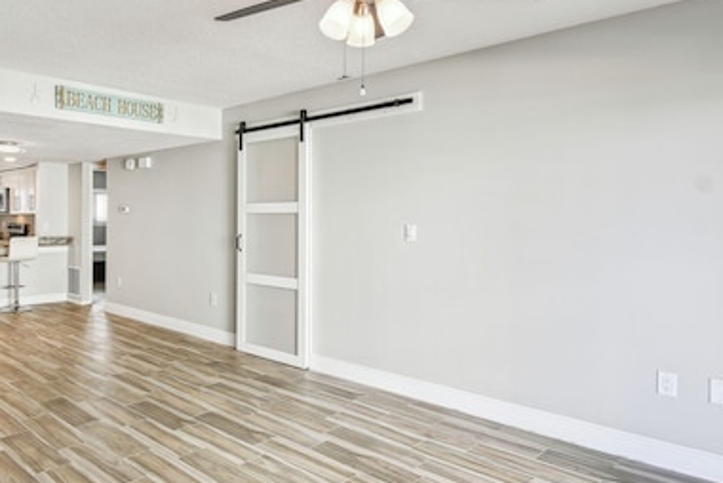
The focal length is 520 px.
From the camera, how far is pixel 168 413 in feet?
11.5

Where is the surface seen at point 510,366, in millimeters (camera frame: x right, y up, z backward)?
(954, -834, -3765)

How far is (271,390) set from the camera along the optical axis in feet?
13.6

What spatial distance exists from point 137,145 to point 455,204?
3823mm

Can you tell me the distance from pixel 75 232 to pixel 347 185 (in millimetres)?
5524

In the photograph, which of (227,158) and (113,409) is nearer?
(113,409)

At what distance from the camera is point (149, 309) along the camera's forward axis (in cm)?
630

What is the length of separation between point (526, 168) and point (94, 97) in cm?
352

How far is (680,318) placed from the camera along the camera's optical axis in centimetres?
326

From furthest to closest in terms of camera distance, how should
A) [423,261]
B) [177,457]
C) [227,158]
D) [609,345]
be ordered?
1. [227,158]
2. [423,261]
3. [609,345]
4. [177,457]

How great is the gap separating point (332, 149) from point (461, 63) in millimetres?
1284

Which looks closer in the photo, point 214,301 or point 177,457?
point 177,457

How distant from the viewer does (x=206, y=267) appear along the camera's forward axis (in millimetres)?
5676

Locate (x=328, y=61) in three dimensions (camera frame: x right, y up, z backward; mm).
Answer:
(-278, 1353, -3868)

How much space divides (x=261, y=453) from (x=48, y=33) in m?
2.90

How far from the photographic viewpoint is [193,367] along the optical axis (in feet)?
15.1

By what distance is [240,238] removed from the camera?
5.19 meters

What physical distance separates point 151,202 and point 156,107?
74.6 inches

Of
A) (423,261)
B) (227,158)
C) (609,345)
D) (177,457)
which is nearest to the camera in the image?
(177,457)

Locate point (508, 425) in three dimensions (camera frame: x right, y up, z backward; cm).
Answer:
(94, -123, -377)

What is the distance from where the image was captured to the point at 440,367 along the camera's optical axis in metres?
4.06

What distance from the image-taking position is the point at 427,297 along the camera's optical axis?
4.10 m

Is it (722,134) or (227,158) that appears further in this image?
(227,158)
